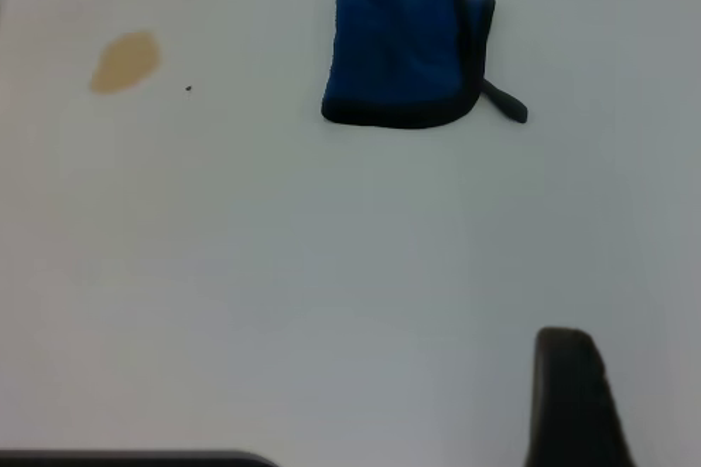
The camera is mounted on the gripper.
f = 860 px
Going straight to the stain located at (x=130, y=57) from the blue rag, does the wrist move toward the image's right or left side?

left

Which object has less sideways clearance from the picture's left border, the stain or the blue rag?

the stain

